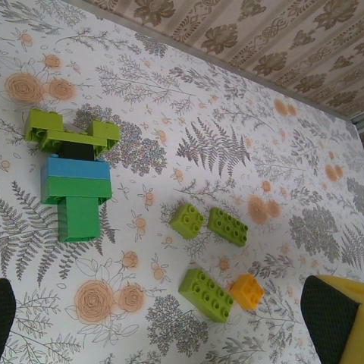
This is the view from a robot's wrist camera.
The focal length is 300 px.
**I'm about to grab the long lime brick @ 206,294. How wide is it? Use cm.**
The long lime brick @ 206,294: about 3.5 cm.

**How wide does the hand have to open to take the small lime brick @ 187,220? Use cm.**
3.6 cm, roughly.

**Range to the orange brick @ 246,291? Use cm.**
Its depth is about 36.8 cm.

**What distance separates the small lime brick @ 187,220 from the camera? Use cm.**
Looks like 35.7 cm.

**whats closer to the camera the toy block structure @ 75,177 or the long lime brick @ 206,294**
The toy block structure is closer to the camera.

**Let me know the length of the long lime brick @ 206,294. Use cm.**
My estimate is 6.8 cm.

